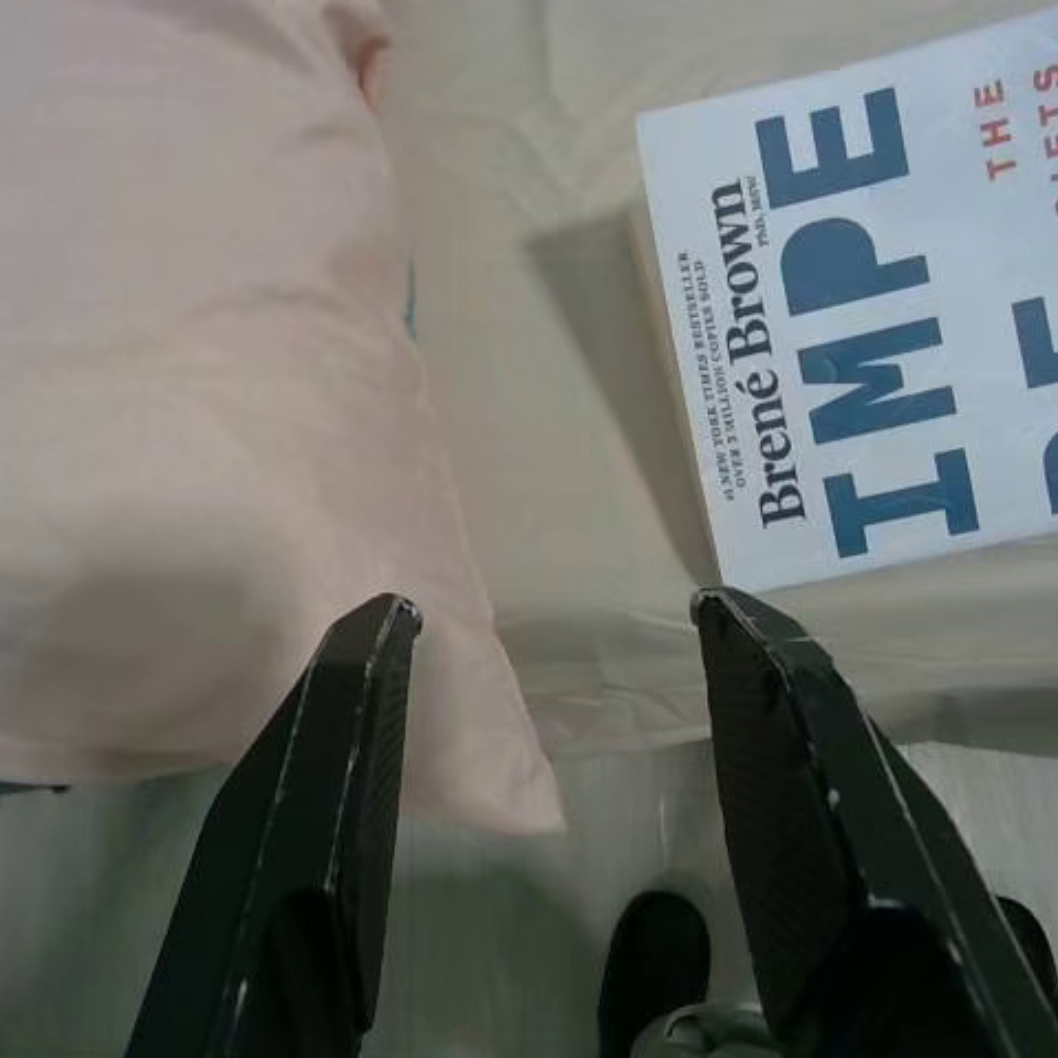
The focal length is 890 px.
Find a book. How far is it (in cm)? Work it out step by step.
Position in the image: (924, 247)
Edges: (903, 51), (1005, 541)
Span in the image = √((1005 - 903)² + (541 - 51)²) = 501 px
Real span ≈ 14.6 cm
Depth = focal length · real span / span in the image = 890 · 14.6 / 501 = 25.9 cm
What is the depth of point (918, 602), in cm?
28.0
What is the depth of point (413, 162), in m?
0.342
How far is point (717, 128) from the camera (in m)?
0.258
